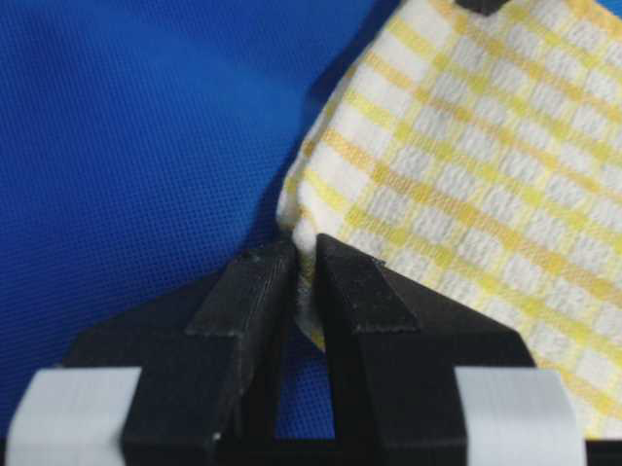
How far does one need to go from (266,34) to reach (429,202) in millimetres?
72

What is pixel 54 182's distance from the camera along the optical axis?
168 millimetres

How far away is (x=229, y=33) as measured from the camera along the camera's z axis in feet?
0.62

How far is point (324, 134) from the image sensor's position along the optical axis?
182 millimetres

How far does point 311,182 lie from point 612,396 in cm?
10.5

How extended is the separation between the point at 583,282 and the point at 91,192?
0.467ft

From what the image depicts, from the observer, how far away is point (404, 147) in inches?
7.43

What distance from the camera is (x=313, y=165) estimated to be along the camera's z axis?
178 mm

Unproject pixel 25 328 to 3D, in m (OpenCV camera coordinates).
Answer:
(-0.073, 0.024, 0.157)

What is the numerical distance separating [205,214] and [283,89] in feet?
0.16

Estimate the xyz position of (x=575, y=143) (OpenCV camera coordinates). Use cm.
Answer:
(8.1, -2.7, 19.0)

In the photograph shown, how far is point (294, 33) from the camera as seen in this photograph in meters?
0.19

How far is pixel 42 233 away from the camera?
6.45 inches

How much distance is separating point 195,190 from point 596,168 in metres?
0.12

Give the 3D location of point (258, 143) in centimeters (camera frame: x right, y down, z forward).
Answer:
(-1.5, -2.5, 17.3)

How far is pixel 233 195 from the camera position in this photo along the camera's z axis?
167 millimetres

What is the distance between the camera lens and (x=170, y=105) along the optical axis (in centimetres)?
17.4

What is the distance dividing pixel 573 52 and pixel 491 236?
67mm
